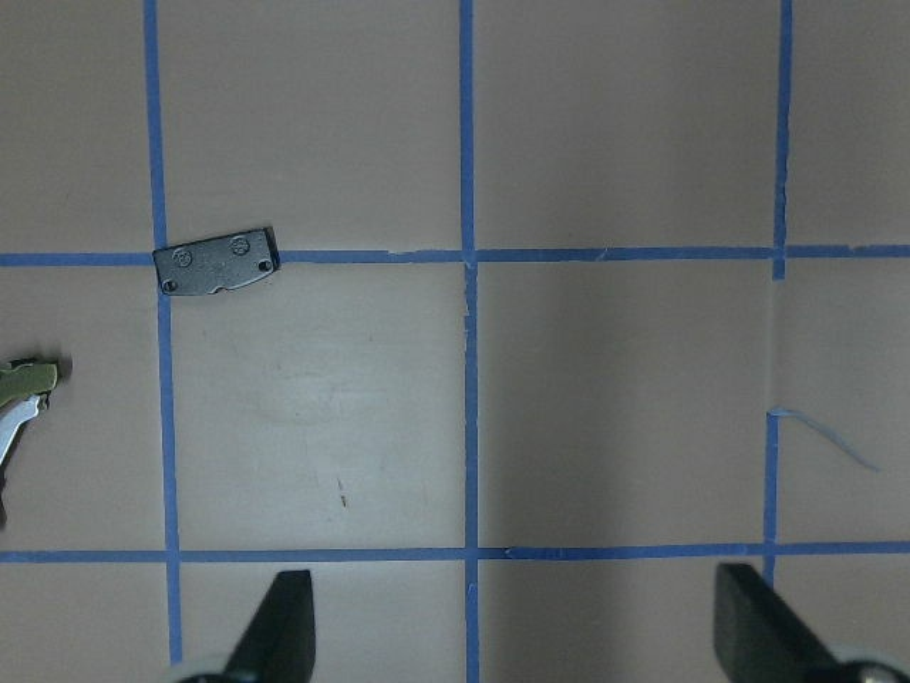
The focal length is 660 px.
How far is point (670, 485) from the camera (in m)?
0.53
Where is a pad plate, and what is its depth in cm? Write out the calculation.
Position in the image: (216, 263)
Opposite edges: (158, 277), (278, 252)
Size in the image = √((278 - 158)² + (277 - 252)²) = 123 px
True size ≈ 9.3 cm
Depth = focal length · true size / size in the image = 660 · 9.3 / 123 = 49.9 cm
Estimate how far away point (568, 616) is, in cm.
53.8
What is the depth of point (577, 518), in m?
0.53
